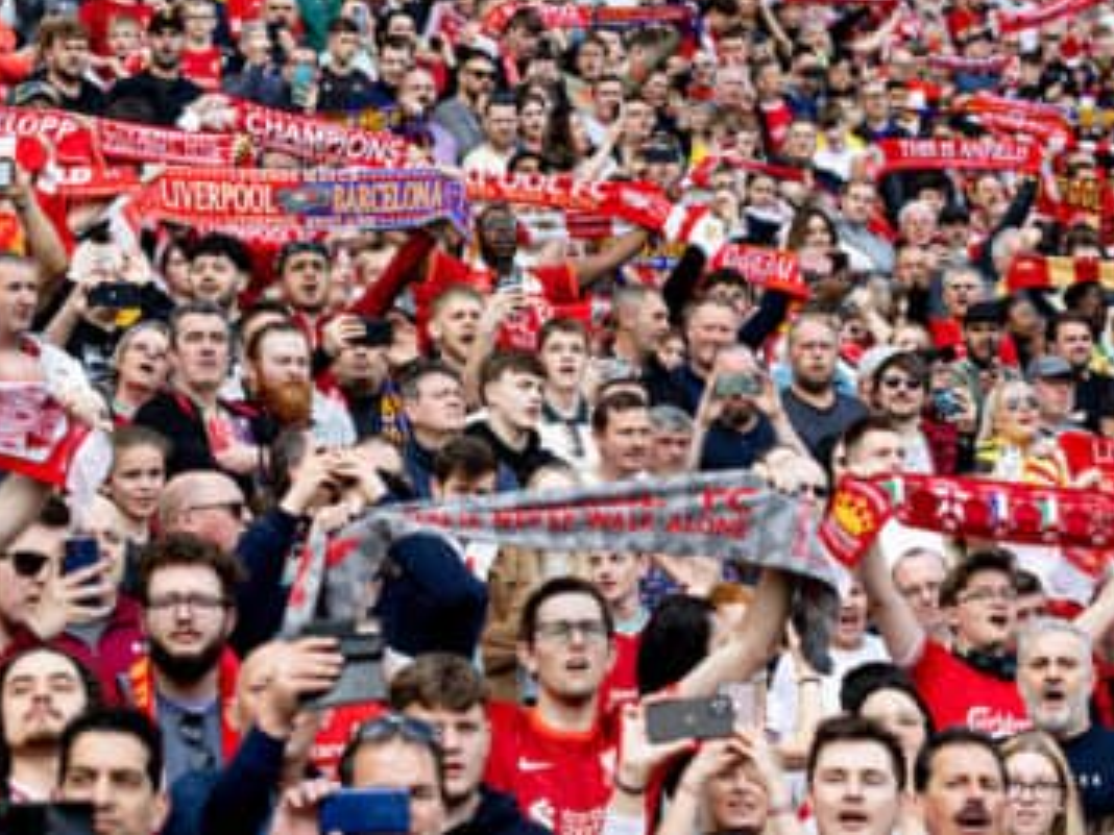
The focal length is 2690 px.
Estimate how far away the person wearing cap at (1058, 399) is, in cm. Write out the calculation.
Edge pixels: (1046, 355), (1067, 430)
Actual size ~ 28.8 cm
Size in pixels = sqrt((1067 - 1046)**2 + (430 - 355)**2) = 78 px
Depth = focal length * actual size / size in pixels = 2690 * 28.8 / 78 = 993.2 cm
